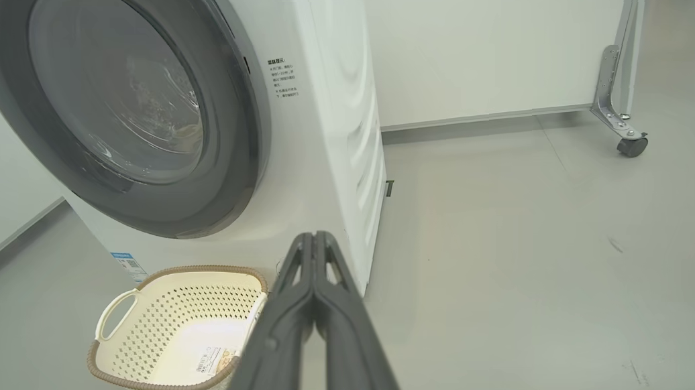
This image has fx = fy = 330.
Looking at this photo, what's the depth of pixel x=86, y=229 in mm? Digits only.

1159

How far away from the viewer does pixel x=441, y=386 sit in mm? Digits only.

517

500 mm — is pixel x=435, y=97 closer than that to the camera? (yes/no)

No

